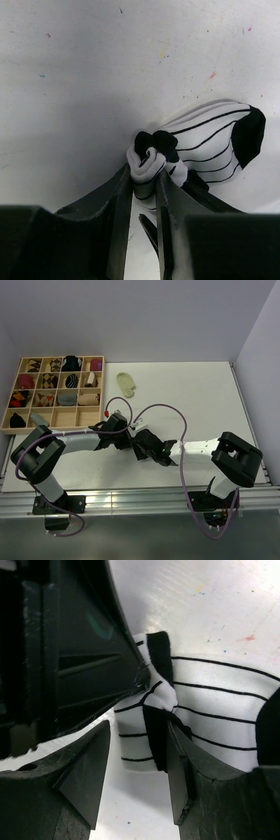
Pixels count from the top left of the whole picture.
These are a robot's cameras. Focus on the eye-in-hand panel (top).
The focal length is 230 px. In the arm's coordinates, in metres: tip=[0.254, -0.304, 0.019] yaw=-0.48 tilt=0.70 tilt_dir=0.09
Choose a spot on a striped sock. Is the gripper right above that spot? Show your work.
Striped sock: at (209, 143)
Spot straight below the gripper: (144, 168)
Offset right in the image ~ 0.055 m
Offset up in the image ~ 0.004 m
Image right, in the arm's axes = (cos(yaw), sin(yaw)) = (cos(-0.48), sin(-0.48)) = (0.887, -0.462)
Image up, in the arm's axes = (-sin(yaw), cos(yaw)) = (0.462, 0.887)
Move = offset right * image right + offset up * image up = 0.055 * (0.887, -0.462) + 0.004 * (0.462, 0.887) = (0.051, -0.022) m
Target = tip + move = (0.254, -0.304) + (0.051, -0.022) = (0.305, -0.326) m
Length of the move = sqrt(0.051**2 + (-0.022)**2) = 0.056 m
Lined up (within 0.02 m)? 0.056 >= 0.02, so no
